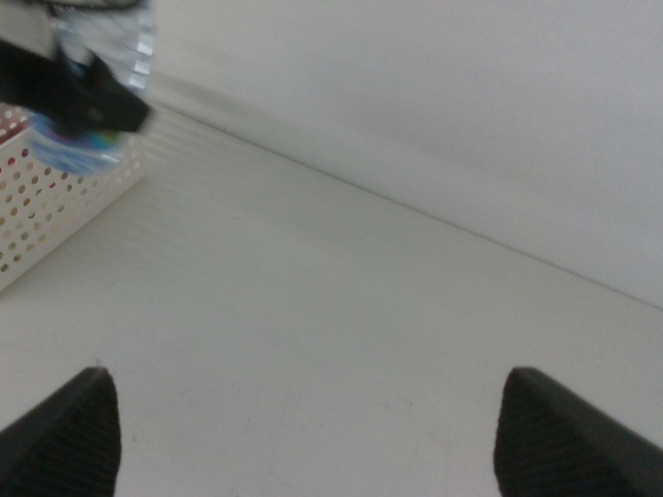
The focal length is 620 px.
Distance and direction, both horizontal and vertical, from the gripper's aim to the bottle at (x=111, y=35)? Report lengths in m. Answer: 0.111 m left and 0.064 m up
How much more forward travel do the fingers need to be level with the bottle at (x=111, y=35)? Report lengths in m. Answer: roughly 0.318 m
